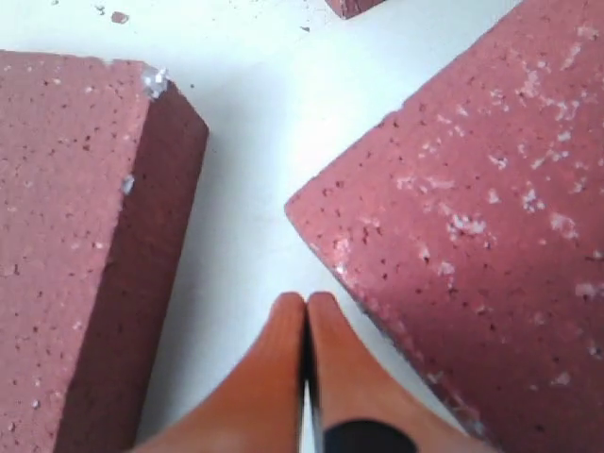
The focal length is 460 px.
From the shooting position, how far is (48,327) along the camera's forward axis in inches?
4.83

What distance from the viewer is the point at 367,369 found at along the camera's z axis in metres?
0.08

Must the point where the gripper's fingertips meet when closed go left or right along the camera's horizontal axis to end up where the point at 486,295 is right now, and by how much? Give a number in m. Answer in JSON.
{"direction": "right", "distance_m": 0.043}

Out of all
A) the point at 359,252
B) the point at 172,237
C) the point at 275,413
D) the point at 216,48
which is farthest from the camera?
the point at 216,48

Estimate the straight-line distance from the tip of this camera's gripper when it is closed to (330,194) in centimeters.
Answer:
3.6

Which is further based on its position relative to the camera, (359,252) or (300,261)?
(300,261)

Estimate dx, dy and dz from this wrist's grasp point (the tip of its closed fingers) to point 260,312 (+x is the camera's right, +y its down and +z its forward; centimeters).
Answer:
(-1.6, 0.7, 4.7)

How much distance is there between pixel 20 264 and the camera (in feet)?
0.42

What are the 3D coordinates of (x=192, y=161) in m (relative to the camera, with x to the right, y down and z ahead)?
(-0.041, -0.016, 0.177)

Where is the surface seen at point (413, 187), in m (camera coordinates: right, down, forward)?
(0.030, -0.005, 0.124)

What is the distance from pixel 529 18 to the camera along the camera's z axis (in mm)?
132

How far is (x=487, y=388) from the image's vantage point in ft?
0.35

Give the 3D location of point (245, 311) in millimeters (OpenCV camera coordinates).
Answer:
(-20, 38, 168)

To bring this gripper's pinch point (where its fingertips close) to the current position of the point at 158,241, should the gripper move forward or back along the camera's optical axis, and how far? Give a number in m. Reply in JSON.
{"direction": "forward", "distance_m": 0.037}

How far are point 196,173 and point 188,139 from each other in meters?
0.02

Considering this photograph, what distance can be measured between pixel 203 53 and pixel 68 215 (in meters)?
0.10

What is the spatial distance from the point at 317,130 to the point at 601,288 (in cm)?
11.2

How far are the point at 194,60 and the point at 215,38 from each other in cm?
1.4

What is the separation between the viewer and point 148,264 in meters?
0.15

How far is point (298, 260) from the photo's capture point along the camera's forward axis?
0.17 meters

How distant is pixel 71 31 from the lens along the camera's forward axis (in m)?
0.21

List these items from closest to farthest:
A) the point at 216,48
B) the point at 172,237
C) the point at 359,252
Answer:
the point at 359,252 < the point at 172,237 < the point at 216,48

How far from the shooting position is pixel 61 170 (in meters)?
0.14

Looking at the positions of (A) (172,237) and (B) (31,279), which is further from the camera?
(A) (172,237)

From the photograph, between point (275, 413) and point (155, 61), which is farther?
point (155, 61)

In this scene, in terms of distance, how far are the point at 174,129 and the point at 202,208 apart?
0.04 m

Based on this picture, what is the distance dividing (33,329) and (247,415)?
84 mm
